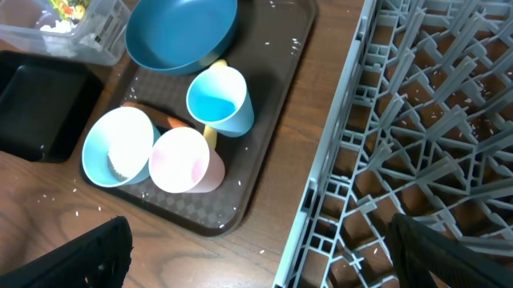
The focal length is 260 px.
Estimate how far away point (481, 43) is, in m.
0.326
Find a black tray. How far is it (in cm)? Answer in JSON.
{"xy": [50, 87], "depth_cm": 51.5}
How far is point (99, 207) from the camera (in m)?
0.404
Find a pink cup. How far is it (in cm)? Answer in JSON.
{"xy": [186, 162], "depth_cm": 36.0}
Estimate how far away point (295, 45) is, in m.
0.405
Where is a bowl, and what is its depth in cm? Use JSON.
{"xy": [180, 30], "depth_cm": 47.1}
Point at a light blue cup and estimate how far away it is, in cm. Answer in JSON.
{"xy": [123, 130], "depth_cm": 41.0}
